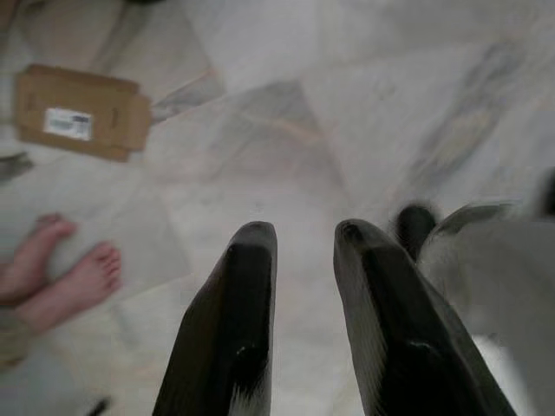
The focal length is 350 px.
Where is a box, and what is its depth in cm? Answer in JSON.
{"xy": [78, 113], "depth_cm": 71.5}
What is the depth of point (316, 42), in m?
0.60
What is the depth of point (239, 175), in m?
0.64
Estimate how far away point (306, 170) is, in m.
0.62
